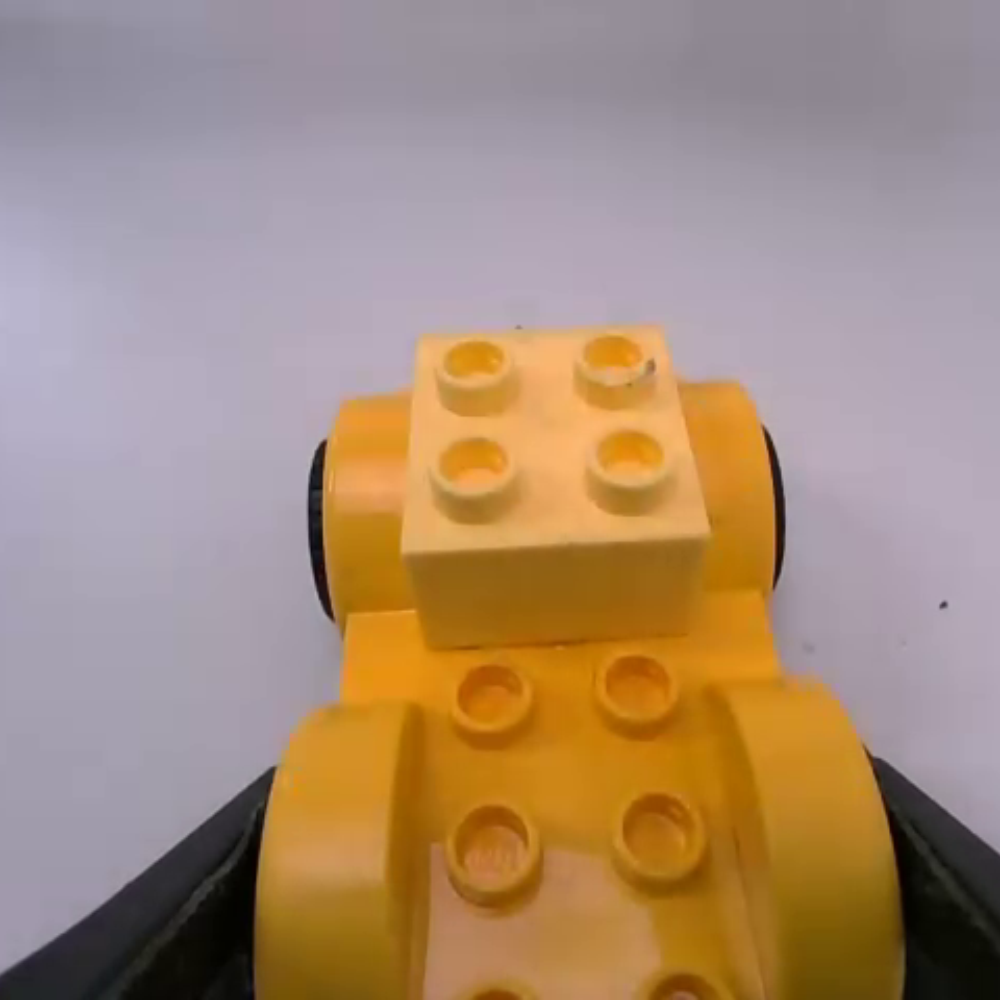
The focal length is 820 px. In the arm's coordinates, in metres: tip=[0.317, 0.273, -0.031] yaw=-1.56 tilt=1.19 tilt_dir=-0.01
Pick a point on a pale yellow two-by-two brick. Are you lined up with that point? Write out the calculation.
Pale yellow two-by-two brick: at (557, 523)
Going straight down, the gripper lands at: (581, 808)
Offset right in the picture ≈ -0.004 m
Offset up in the picture ≈ 0.016 m
Picture right, in the arm's axes = (cos(yaw), sin(yaw)) = (cos(-1.56), sin(-1.56)) = (0.011, -1.000)
Picture up, in the arm's axes = (-sin(yaw), cos(yaw)) = (1.000, 0.011)
Move = offset right × picture right + offset up × picture up = -0.004 × (0.011, -1.000) + 0.016 × (1.000, 0.011) = (0.016, 0.004) m
Goal = tip + move = (0.317, 0.273) + (0.016, 0.004) = (0.333, 0.277) m
Length of the move = √(0.016² + 0.004²) = 0.016 m
Lined up (within 0.02 m)? 0.016 < 0.02, so yes
